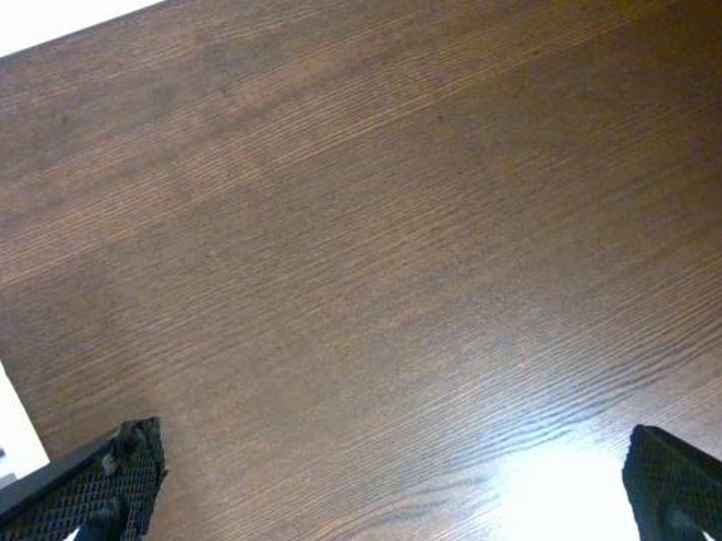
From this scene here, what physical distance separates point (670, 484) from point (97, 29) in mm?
437

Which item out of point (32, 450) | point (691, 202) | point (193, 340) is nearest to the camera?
point (32, 450)

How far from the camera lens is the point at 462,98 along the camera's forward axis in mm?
378

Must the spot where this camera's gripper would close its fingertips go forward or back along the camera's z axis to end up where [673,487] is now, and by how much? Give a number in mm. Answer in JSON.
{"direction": "back", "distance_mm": 18}

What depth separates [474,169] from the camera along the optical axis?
1.227 feet

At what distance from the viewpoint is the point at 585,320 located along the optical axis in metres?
0.368

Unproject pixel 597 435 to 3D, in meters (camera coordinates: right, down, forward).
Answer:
(0.182, 0.126, 0.362)

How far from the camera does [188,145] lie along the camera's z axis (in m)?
0.365

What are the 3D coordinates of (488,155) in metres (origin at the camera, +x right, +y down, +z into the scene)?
(0.100, -0.090, 0.376)

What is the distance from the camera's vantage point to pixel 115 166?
0.361m

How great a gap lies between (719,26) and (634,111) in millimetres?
116

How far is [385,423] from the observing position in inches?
13.98

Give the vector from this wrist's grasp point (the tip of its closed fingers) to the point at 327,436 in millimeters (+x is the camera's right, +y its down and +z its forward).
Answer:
(-29, 85, 258)

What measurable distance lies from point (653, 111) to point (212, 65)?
0.353 meters

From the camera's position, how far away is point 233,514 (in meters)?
0.345

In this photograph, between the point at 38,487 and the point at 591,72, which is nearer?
the point at 38,487

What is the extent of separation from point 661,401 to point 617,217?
0.489 ft

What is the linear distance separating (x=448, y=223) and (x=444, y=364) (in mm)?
107

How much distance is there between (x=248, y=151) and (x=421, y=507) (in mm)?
290

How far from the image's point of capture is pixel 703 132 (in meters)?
0.387

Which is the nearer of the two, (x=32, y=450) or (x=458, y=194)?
(x=32, y=450)

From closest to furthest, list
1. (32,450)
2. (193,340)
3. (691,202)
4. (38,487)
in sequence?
(38,487)
(32,450)
(193,340)
(691,202)

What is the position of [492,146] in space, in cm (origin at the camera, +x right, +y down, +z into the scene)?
(10.4, -9.7, 37.6)

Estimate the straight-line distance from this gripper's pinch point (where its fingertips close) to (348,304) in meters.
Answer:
0.267

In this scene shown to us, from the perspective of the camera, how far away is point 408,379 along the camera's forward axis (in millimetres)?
358

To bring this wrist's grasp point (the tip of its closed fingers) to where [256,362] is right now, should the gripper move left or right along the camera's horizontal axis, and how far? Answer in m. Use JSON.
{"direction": "left", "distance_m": 0.080}

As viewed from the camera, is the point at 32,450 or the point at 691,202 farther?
the point at 691,202
